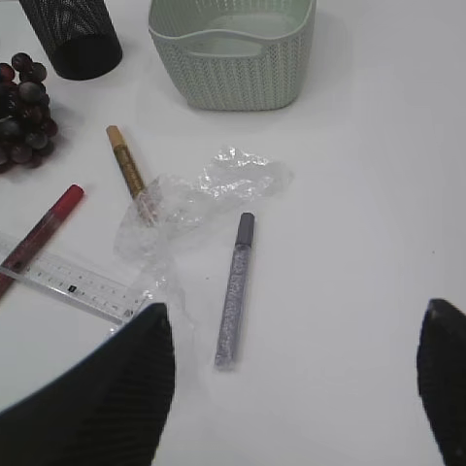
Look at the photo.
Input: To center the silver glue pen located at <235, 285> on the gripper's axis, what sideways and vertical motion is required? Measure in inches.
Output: 1.6 in left, 4.9 in down
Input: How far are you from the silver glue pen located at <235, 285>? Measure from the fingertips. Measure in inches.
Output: 9.6 in
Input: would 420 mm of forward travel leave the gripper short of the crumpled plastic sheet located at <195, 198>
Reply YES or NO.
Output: NO
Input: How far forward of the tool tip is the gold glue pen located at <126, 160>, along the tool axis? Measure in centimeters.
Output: 32.6 cm
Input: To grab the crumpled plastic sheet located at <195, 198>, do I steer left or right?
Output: Left
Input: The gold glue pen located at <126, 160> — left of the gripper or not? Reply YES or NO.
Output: YES
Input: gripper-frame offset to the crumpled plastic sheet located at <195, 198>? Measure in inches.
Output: 3.3 in left, 3.6 in down, 11.7 in forward
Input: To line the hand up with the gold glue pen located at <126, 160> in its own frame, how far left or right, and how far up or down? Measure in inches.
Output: 5.8 in left, 2.5 in down
